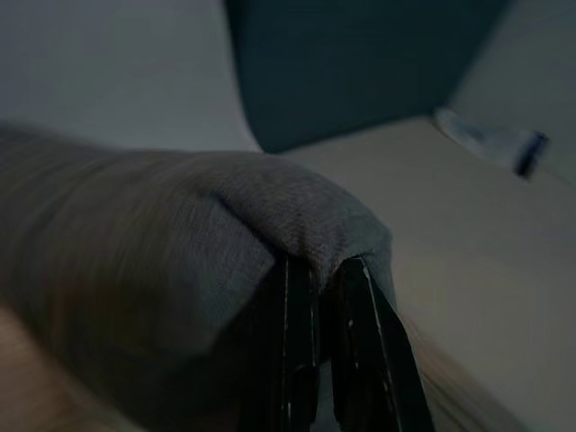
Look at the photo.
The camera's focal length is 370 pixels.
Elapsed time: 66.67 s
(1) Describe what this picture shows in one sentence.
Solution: In a dim, blurry close-up, a dark gripper holds a piece of grey fabric above a pale surface, with a dark teal area and a small white and dark blue object in the background.
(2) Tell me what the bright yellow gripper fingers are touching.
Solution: The gripper fingers are black, not bright yellow, and they are touching grey fabric.
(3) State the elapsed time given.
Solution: 66.67 s
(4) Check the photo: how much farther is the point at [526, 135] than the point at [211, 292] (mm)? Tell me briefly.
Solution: Close to 894 millimeters.
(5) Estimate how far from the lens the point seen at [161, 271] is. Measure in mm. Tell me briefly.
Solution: Roughly 99 millimeters from the viewpoint.
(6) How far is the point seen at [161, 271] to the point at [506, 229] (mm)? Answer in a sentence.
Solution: I'd say 846 millimeters.
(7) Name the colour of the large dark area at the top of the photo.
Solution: dark teal
